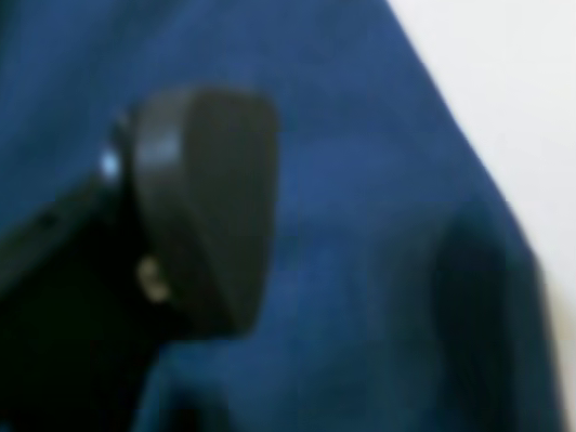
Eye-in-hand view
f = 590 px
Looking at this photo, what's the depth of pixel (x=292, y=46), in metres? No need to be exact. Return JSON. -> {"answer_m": 0.17}
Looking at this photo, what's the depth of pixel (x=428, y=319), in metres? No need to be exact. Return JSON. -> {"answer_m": 0.17}
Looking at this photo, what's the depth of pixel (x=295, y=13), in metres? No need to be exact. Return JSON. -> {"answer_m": 0.17}
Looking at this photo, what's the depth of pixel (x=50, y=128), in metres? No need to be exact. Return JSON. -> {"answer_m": 0.19}
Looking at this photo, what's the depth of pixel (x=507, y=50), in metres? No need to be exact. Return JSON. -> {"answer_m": 0.16}
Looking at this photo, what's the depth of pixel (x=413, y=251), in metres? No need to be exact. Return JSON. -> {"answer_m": 0.17}
